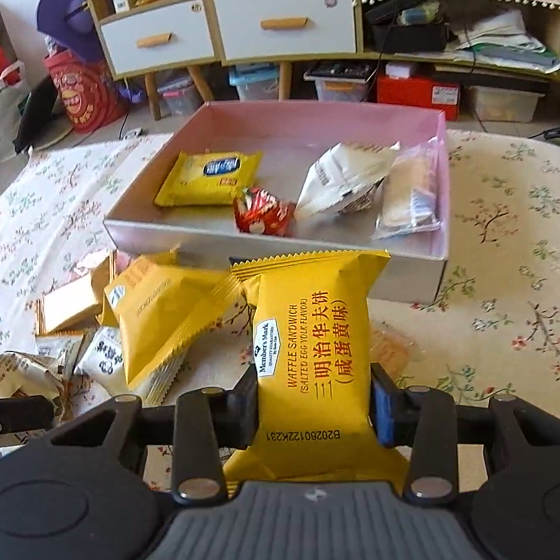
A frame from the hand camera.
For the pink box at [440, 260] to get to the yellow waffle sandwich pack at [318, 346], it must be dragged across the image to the left.
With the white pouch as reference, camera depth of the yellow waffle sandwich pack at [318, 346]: closer.
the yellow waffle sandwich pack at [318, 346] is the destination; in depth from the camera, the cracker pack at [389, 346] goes closer
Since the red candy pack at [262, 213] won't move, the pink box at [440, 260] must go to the left in the image to meet it.
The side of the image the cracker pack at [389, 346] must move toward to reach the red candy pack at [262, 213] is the left.
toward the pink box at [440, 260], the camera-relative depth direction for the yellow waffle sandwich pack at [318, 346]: farther
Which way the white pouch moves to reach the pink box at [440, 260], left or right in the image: right.
